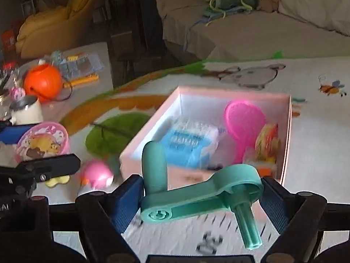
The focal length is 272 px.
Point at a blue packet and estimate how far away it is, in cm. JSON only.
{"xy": [193, 141], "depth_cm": 37.9}
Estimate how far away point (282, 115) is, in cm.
42.0
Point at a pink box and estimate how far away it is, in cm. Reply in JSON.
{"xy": [286, 125], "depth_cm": 35.8}
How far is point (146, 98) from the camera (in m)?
0.594
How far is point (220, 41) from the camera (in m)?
1.244
